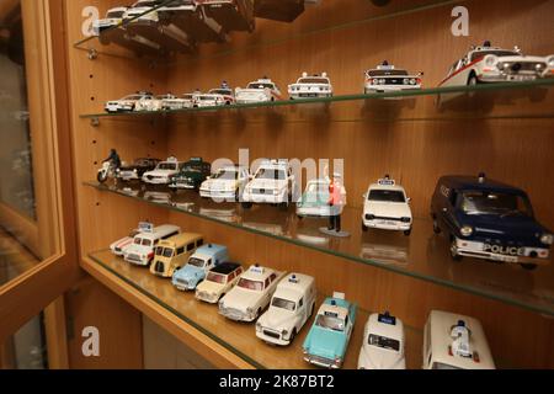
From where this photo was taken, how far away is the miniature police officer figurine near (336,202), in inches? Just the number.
10.7

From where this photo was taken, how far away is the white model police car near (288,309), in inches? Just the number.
11.1

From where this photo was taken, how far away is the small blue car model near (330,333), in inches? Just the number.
10.2

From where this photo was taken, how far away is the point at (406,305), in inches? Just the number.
11.7

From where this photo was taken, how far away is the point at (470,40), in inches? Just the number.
10.2

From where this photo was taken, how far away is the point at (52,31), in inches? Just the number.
14.5

